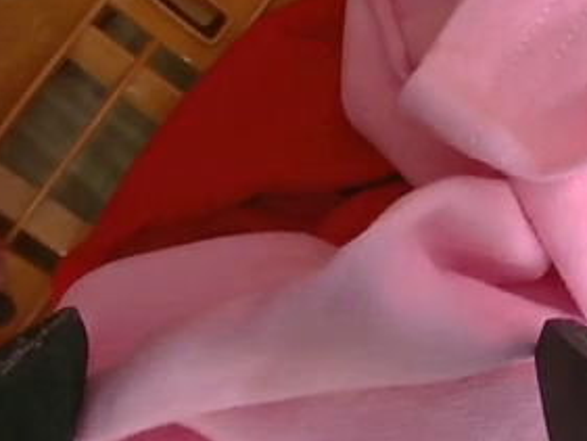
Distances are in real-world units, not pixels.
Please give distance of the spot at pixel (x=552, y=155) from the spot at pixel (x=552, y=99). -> about 1.4 centimetres
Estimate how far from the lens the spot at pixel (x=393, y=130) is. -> about 18.1 centimetres
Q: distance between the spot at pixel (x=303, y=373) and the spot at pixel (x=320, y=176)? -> about 5.9 centimetres
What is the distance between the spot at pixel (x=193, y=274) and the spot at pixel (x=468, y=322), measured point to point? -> about 5.4 centimetres
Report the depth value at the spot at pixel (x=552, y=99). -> about 15.0 centimetres
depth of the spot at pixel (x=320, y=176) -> about 18.4 centimetres
